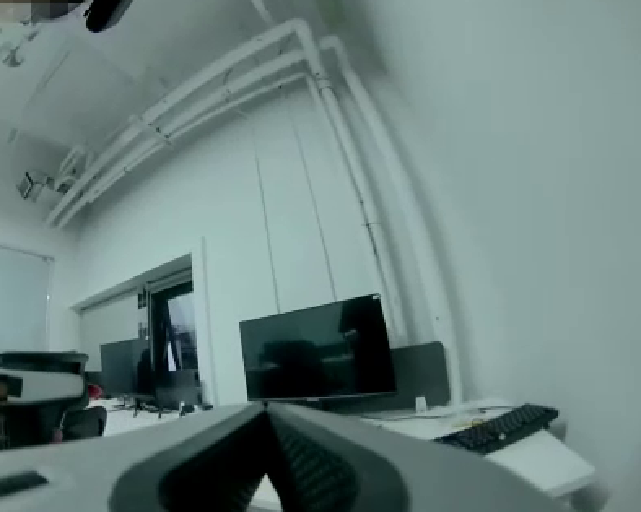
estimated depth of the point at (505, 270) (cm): 86
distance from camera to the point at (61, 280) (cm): 184
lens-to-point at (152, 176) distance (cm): 189
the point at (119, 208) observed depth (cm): 195
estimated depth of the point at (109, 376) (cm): 113
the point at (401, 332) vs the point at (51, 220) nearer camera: point at (401, 332)
